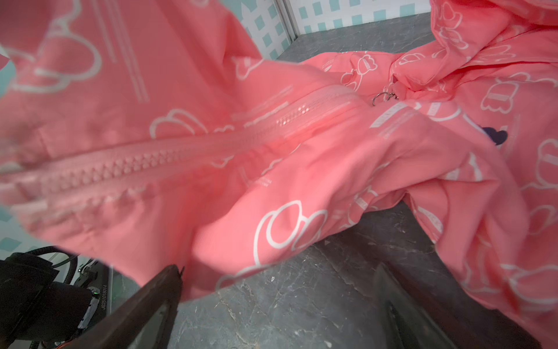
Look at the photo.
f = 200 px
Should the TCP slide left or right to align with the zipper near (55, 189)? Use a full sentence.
To center on the zipper near (55, 189), the arm must translate left.
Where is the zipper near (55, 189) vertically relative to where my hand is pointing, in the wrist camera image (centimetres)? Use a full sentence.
Aligning the fingers with the zipper near (55, 189), as seen in the wrist camera, takes a vertical move of 4.8 cm up.
